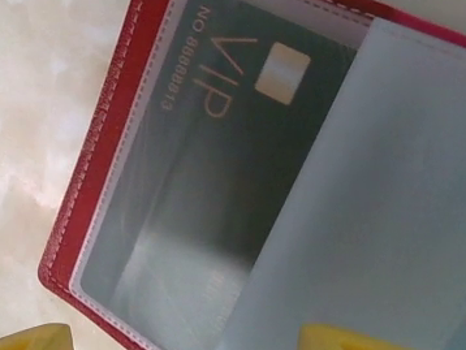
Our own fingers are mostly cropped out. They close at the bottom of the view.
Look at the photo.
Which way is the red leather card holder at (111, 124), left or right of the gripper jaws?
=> Left.
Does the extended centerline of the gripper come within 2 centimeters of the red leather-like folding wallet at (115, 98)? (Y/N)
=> N.
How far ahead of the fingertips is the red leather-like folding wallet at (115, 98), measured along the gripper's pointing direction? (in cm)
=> 5.4 centimeters.
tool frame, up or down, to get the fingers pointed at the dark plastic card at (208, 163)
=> Up.
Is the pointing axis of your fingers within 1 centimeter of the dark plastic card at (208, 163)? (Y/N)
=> N.
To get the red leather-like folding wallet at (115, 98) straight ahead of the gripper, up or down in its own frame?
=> Up.
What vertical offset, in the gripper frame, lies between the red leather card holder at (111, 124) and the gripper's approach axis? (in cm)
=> 2.3 centimeters up.
